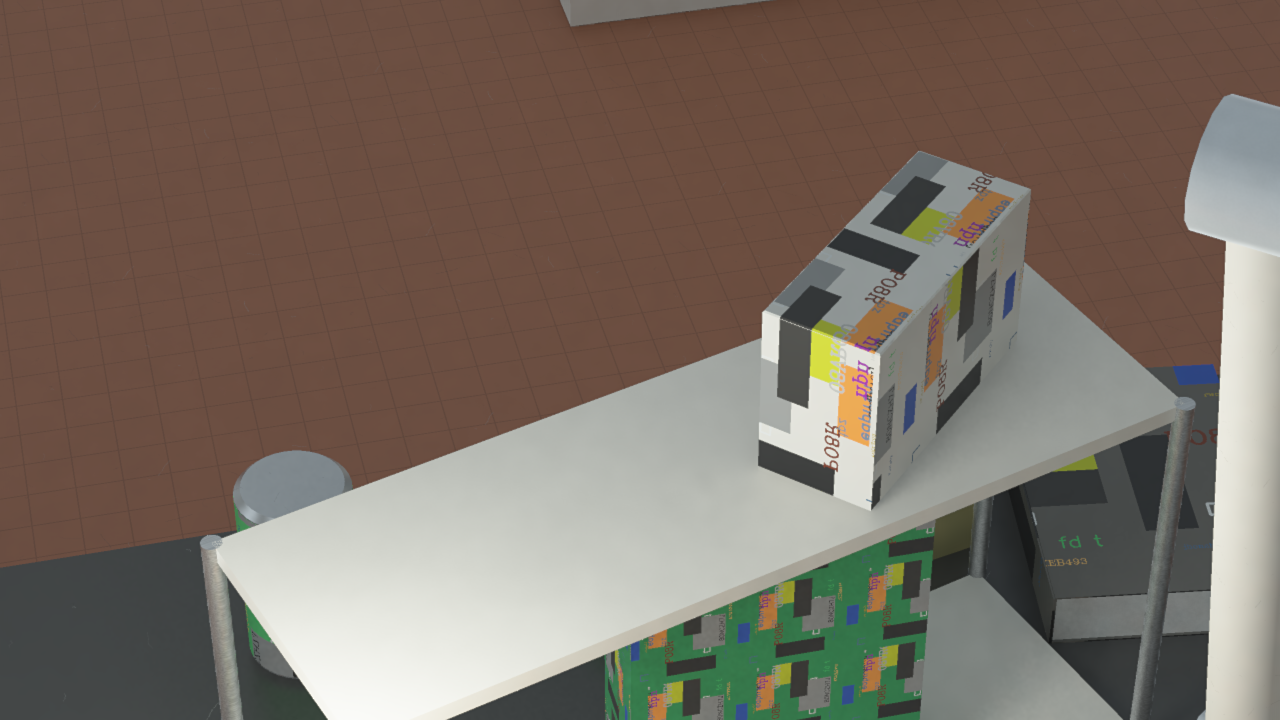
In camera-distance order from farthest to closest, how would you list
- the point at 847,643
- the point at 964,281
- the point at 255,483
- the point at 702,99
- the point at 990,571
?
the point at 702,99
the point at 990,571
the point at 255,483
the point at 847,643
the point at 964,281

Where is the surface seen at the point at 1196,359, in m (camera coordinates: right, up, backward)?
(0.564, 0.001, -3.133)

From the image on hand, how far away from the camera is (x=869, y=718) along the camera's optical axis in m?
1.64

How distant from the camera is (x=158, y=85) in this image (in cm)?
352.2

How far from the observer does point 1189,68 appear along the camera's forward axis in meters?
3.55

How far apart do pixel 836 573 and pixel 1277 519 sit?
0.33 meters

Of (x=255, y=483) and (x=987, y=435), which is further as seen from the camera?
(x=255, y=483)

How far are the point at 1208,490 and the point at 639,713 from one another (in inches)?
16.79

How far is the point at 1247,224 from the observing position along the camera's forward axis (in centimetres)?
114.1

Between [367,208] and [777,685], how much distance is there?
5.889 feet

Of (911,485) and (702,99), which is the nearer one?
(911,485)

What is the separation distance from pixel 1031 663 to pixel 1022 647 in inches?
0.54

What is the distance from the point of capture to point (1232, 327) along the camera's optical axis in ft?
3.96

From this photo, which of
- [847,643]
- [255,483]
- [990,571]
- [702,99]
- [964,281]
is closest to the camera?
[964,281]

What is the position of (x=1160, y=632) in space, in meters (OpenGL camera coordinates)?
(0.280, -0.147, -1.663)

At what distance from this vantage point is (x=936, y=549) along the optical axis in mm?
1839

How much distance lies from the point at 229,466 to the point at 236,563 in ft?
5.06

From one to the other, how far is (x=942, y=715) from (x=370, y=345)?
1505 millimetres

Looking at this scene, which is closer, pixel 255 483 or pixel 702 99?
pixel 255 483

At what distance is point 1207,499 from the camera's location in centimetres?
183.1

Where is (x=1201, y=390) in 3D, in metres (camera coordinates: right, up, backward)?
(0.347, -0.019, -1.910)

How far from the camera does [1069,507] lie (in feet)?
5.99

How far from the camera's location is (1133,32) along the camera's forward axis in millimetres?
3607
